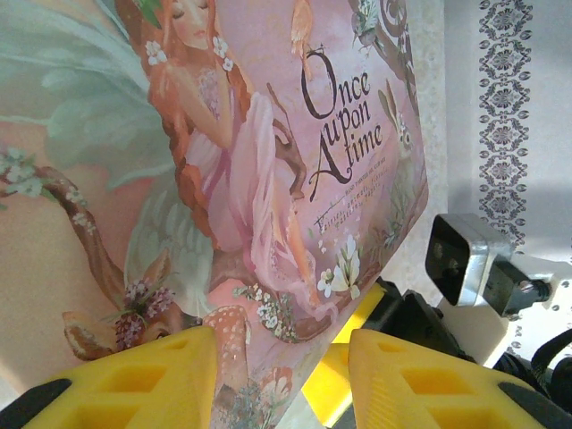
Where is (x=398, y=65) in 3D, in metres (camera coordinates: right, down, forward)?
(0.068, -0.087, 0.201)

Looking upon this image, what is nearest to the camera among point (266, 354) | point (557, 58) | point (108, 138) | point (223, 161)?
point (108, 138)

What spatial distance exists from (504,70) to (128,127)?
2.162ft

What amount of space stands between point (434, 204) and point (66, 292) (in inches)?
21.82

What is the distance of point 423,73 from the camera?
478 millimetres

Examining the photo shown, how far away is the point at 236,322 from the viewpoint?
0.374ft

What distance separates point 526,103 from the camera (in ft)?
1.81

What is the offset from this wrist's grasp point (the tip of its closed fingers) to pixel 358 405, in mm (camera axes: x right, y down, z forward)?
(18, 11, -10)

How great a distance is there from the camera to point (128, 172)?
0.272 ft

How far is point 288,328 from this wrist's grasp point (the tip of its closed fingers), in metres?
0.04

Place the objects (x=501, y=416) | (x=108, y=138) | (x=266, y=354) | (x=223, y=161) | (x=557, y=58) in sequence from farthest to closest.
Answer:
(x=557, y=58) > (x=266, y=354) > (x=223, y=161) > (x=108, y=138) > (x=501, y=416)

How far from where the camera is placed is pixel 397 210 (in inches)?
8.40

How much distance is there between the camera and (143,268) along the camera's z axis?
8.7cm

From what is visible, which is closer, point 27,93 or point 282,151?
point 27,93

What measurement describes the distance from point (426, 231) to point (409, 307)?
13.12 inches

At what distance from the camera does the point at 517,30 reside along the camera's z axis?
54.0 cm

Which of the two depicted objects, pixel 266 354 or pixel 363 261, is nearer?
pixel 266 354

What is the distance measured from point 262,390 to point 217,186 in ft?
0.25

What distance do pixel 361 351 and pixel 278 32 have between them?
0.11 meters

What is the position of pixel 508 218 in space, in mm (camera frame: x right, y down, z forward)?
(399, 2, 608)

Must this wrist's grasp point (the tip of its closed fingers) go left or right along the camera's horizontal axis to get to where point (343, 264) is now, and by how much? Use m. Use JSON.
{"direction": "right", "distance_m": 0.030}

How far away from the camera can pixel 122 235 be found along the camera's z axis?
0.08 m

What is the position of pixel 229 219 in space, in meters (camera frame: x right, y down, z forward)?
(-0.016, 0.001, 0.108)

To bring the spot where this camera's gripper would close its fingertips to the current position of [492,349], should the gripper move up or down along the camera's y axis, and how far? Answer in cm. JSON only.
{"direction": "down", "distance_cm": 3.6}

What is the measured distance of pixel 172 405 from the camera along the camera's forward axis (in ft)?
0.19
